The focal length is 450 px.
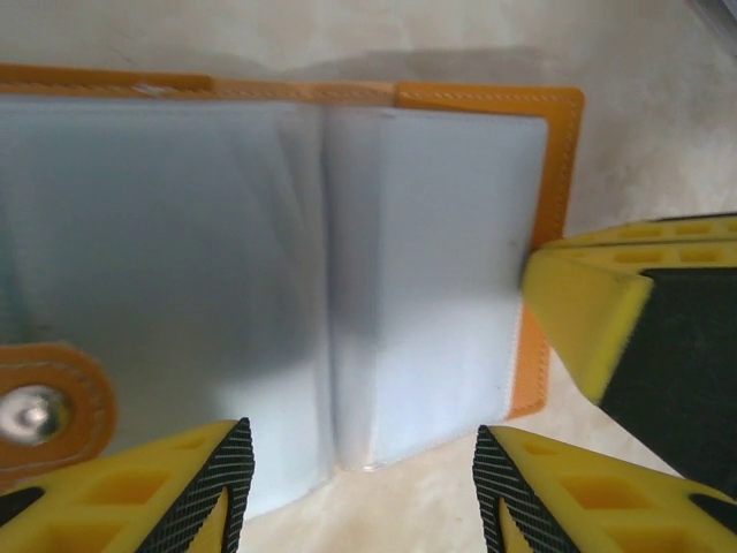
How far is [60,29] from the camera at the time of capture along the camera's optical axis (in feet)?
0.266

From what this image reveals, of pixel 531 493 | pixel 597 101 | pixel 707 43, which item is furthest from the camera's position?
pixel 707 43

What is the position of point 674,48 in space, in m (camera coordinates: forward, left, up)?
(0.186, -0.130, 0.096)

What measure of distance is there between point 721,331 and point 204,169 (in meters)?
0.107

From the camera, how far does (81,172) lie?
0.251 feet

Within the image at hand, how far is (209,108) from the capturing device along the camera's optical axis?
8.5cm

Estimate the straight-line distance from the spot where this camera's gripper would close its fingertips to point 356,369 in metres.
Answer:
0.026

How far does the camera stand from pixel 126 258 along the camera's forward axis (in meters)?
0.083

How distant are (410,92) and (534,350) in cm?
9.8

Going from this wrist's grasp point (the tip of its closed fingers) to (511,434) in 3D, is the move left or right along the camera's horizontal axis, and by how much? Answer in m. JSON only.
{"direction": "right", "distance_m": 0.027}

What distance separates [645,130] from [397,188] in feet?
0.473

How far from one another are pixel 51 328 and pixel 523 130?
0.399 feet

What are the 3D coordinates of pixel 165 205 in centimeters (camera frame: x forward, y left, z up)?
(8.4, 3.6, 1.4)

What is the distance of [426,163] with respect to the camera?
110mm

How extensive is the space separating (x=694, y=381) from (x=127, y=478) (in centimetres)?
11.1

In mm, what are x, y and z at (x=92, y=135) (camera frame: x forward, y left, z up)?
(76, 46, 25)

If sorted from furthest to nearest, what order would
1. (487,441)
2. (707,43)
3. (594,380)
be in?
(707,43), (594,380), (487,441)

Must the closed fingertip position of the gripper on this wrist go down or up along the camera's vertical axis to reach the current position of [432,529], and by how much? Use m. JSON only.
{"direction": "down", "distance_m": 0.060}

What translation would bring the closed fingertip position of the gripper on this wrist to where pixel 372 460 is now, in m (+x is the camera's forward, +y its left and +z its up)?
(0.031, -0.002, -0.015)

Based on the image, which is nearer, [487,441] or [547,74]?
[487,441]

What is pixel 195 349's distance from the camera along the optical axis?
9.3cm

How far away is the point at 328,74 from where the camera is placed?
11.0 cm

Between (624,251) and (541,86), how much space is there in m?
0.063

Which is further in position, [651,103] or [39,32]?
[651,103]

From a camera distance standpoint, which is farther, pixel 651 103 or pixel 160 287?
pixel 651 103

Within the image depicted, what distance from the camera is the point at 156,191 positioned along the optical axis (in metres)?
0.083

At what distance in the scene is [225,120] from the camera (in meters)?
0.086
